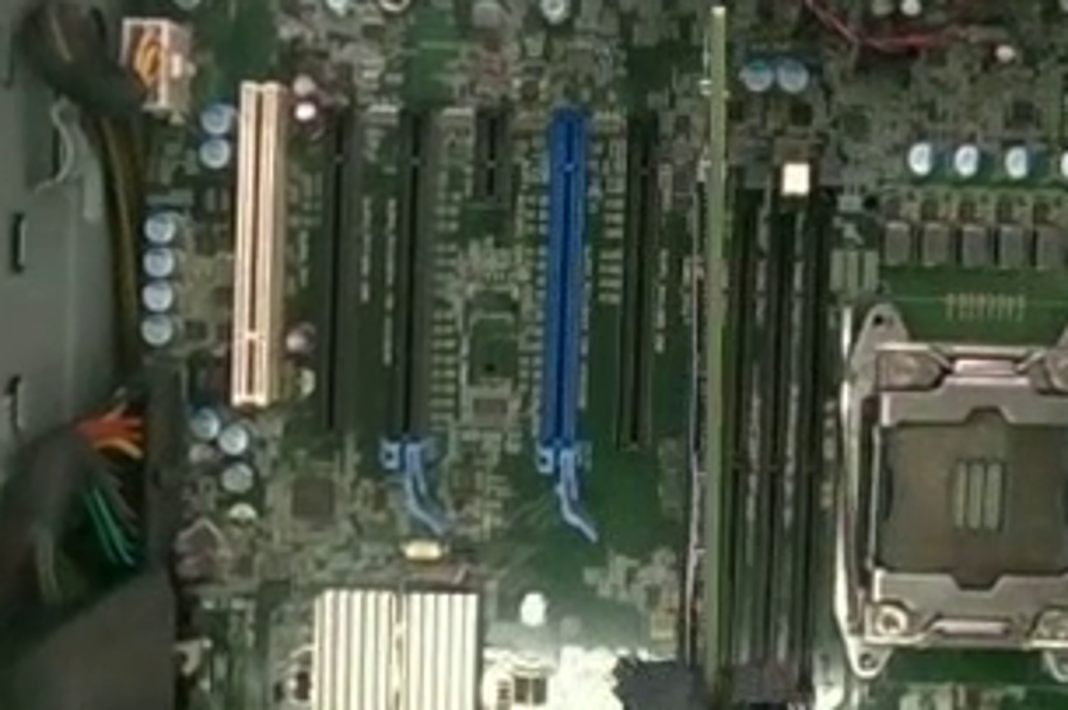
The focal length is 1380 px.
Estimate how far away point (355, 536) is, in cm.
38.0
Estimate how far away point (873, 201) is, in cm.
37.9
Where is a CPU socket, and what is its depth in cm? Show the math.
Location: (982, 449)
Edge pixels: (980, 348), (980, 648)
Size in pixels = 648 - 348 = 300 px
Real size ≈ 8.3 cm
Depth = focal length * real size / size in pixels = 1380 * 8.3 / 300 = 38.2 cm
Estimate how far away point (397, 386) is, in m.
0.369
